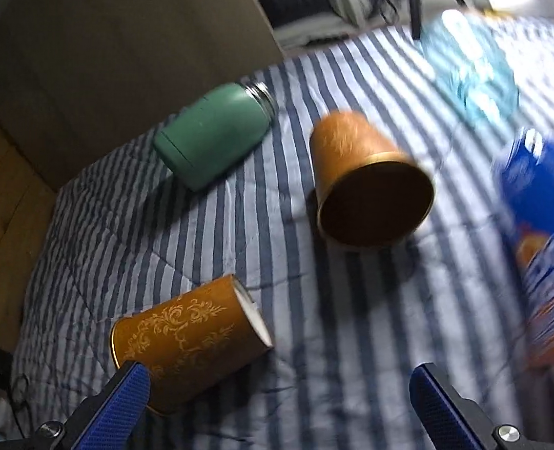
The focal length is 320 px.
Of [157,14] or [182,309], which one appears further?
[157,14]

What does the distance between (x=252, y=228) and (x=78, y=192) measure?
42.8cm

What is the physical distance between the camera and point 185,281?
0.27 meters

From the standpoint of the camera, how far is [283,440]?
6.33 inches

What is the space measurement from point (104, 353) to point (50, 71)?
499 millimetres

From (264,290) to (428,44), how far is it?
0.918 feet

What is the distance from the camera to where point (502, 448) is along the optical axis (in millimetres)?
49

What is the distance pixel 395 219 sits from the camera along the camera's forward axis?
0.668ft

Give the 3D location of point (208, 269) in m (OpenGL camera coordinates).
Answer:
(-0.058, -0.037, -0.264)

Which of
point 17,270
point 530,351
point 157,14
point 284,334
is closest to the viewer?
point 530,351

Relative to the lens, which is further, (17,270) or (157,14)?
(17,270)

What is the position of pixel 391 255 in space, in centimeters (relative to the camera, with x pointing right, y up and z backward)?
(7.7, -1.9, -20.3)

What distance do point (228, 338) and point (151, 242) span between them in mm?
194

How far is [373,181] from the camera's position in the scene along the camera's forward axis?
20.2 centimetres

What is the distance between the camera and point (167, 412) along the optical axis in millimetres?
174

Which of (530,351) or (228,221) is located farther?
(228,221)

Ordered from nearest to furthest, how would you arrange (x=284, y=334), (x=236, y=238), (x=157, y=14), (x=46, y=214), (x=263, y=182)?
(x=284, y=334)
(x=236, y=238)
(x=263, y=182)
(x=157, y=14)
(x=46, y=214)

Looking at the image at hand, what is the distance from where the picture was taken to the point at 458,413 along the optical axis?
0.221 feet

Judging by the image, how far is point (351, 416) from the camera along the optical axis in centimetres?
15.4

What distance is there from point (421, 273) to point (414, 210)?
1.64 inches

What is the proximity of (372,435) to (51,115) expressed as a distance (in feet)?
2.24

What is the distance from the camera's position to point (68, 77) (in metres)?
0.43

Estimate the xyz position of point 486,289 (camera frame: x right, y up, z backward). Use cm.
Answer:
(13.0, -3.5, -16.2)
